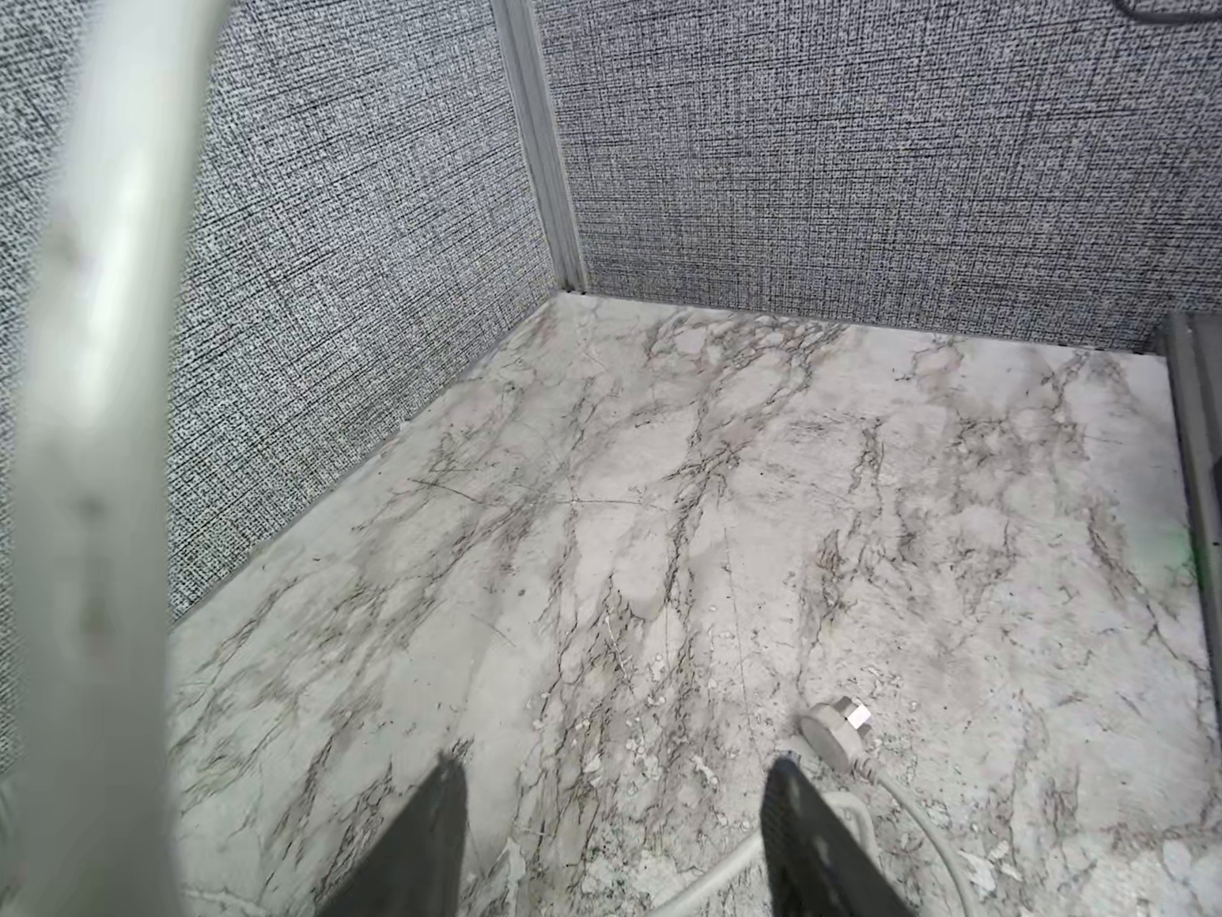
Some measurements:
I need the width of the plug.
About 3.7 cm, judging by the image.

